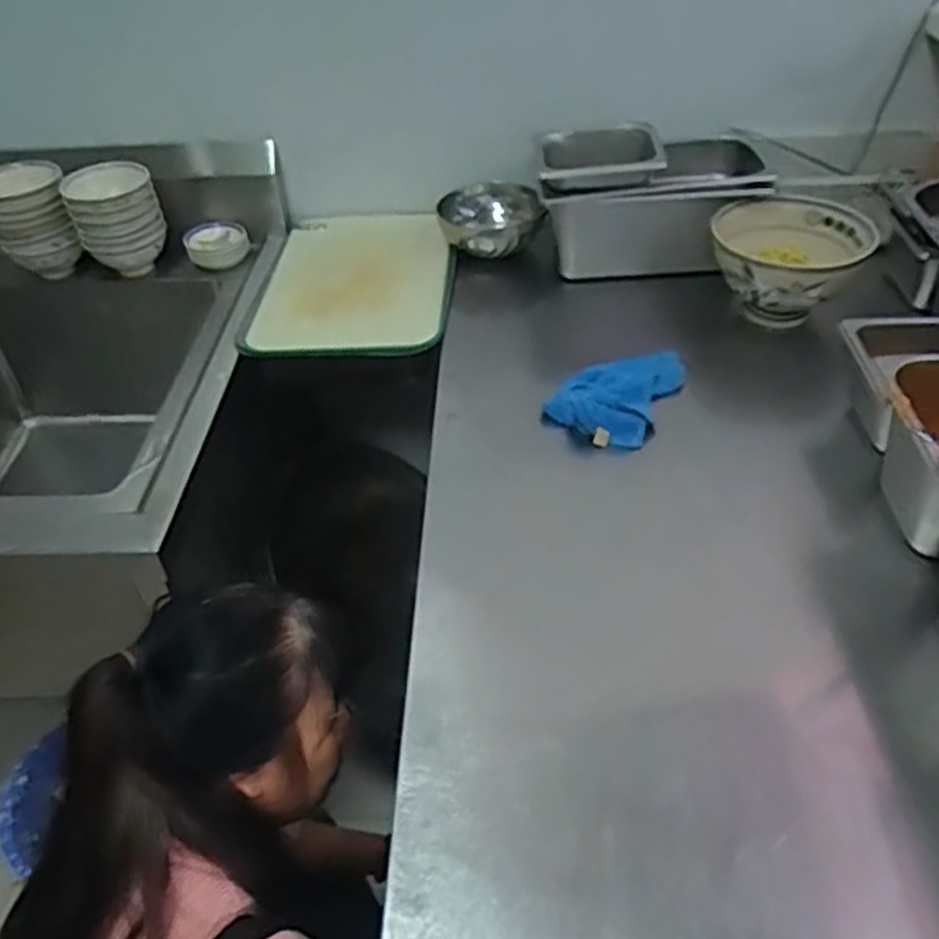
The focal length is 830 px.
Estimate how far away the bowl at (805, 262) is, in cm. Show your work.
Opposite edges: (712, 243), (880, 243)
Physical size ≈ 22.1 cm
Size in pixels = 880 - 712 = 168 px
Distance from the camera = focal length · physical size / size in pixels = 830 · 22.1 / 168 = 109.2 cm
